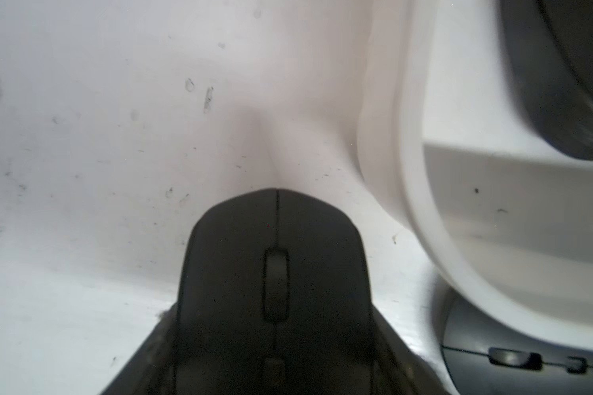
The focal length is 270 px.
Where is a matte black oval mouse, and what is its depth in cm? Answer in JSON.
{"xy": [275, 260], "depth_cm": 7.4}
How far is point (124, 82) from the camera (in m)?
0.126
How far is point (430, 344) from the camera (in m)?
0.128
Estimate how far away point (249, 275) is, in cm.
7.3
